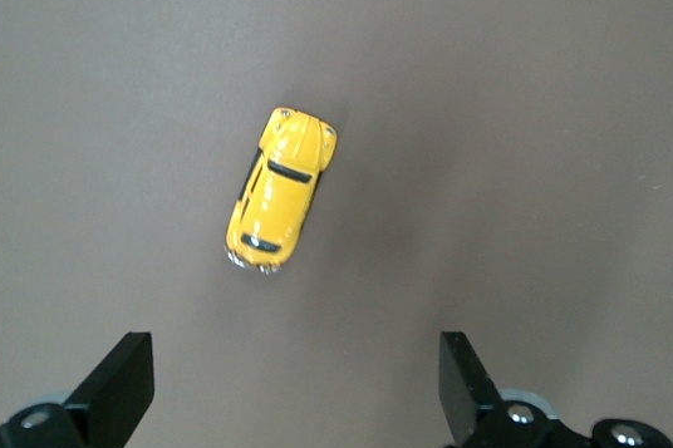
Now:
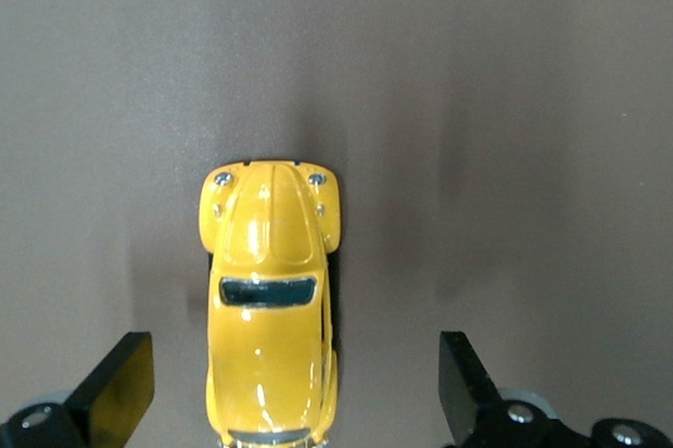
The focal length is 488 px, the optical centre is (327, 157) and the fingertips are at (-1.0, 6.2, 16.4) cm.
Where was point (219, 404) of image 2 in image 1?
[241, 217]
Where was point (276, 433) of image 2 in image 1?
[261, 241]
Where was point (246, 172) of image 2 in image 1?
[295, 115]
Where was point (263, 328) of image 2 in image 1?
[279, 185]
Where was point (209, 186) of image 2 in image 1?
[276, 114]
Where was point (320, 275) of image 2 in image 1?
[314, 175]
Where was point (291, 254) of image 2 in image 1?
[305, 160]
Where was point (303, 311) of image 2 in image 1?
[302, 186]
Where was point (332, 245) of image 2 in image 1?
[323, 165]
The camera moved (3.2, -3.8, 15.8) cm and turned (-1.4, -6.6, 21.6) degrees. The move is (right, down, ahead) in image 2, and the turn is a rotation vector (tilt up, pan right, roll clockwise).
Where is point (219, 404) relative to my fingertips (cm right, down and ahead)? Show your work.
Match in image 1: (241, 217)
Lens distortion: small
Without the rotation = (241, 217) rotated by (1.4, 6.6, -21.6) degrees = (322, 221)
Shift in y = 221 - 404 = -183 px
Pixels from centre = 221 - 157 = 64 px
Depth = (focal length × move down - pixels from centre × move ahead) / shift = (488 × (-3.8) - 64 × 15.8) / (-183) = (-1854.4 - 1011.2) / (-183) = -2865.6 / (-183) = 15.7 cm
Right of the camera = (x - centre x) × depth / focal length = (219 - 327) × 15.7 / 488 = -3.5 cm
Down from the camera = (y - centre y) × depth / focal length = (404 - 157) × 15.7 / 488 = 7.9 cm
From the fingertips = (right, down, depth) - fingertips = (-3.5, 7.9, 15.7) - (-1.0, 6.2, 16.4) = (-2.5, 1.7, -0.7) cm
Would closing now pinch that exact spot? maybe
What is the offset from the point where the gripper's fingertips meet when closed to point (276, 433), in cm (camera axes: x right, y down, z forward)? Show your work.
Match in image 1: (261, 241)
Lens distortion: small
Without the rotation = (261, 241) rotated by (1.4, 6.6, -21.6) degrees = (349, 236)
Shift in y = 236 - 433 = -197 px
Pixels from centre = 236 - 157 = 79 px
Depth = (focal length × move down - pixels from centre × move ahead) / shift = (488 × (-3.8) - 79 × 15.8) / (-197) = (-1854.4 - 1248.2) / (-197) = -3102.6 / (-197) = 15.7 cm
Right of the camera = (x - centre x) × depth / focal length = (276 - 327) × 15.7 / 488 = -1.6 cm
Down from the camera = (y - centre y) × depth / focal length = (433 - 157) × 15.7 / 488 = 8.9 cm
From the fingertips = (right, down, depth) - fingertips = (-1.6, 8.9, 15.7) - (-1.0, 6.2, 16.4) = (-0.6, 2.7, -0.7) cm
Would closing now pinch that exact spot? no
